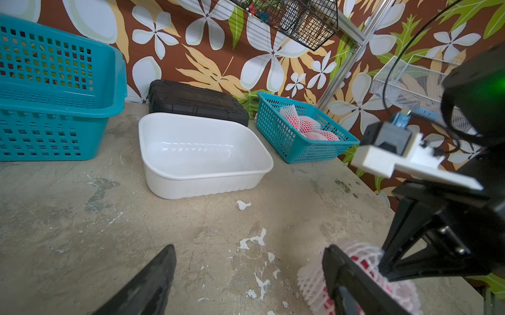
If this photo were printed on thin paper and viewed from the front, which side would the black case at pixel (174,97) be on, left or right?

left

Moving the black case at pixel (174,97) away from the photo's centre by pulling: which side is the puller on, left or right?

left

